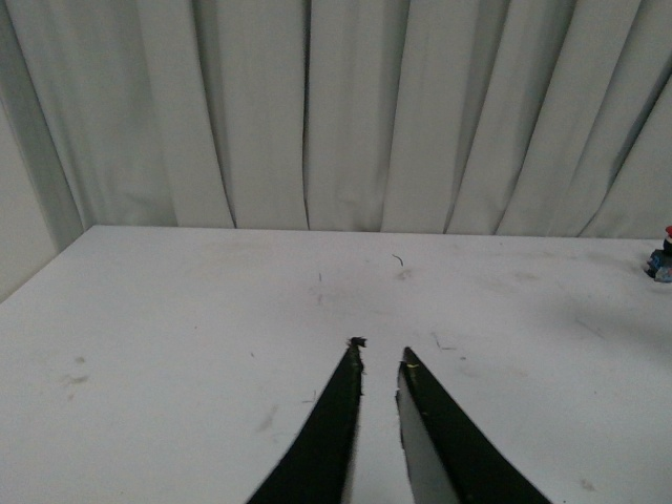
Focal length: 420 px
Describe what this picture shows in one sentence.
A mostly bare, scuffed white tabletop in front of a pale grey curtain, with dark gripper fingers at the bottom and a small dark object with a red top at the right edge.
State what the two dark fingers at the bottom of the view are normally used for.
Gripping and picking up objects.
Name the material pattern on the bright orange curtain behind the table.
The curtain is plain pale grey, not orange.
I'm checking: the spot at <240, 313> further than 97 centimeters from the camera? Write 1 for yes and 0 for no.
0
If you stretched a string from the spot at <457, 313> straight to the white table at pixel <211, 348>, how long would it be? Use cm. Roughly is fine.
I get 30 centimeters.
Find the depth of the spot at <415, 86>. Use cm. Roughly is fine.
Roughly 54 centimeters from the viewpoint.
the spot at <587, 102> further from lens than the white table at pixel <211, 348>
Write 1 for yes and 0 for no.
1
